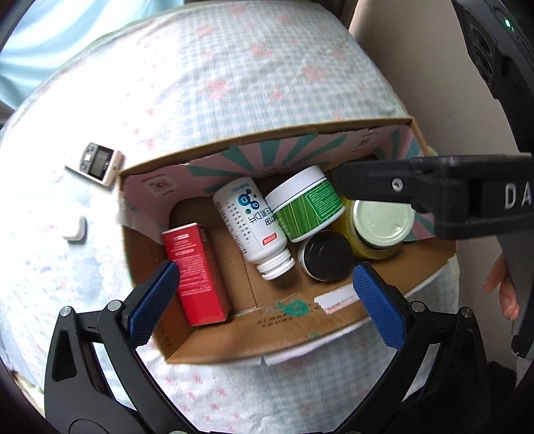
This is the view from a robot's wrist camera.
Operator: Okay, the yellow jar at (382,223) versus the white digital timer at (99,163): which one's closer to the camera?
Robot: the yellow jar
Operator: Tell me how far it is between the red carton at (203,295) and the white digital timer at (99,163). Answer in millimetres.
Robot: around 249 millimetres
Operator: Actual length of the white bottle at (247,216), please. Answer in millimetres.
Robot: around 98 millimetres
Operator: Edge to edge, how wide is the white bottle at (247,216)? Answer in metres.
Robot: around 0.042 metres
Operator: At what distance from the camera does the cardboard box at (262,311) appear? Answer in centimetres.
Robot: around 20.2 centimetres
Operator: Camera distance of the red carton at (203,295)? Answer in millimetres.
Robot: around 178 millimetres
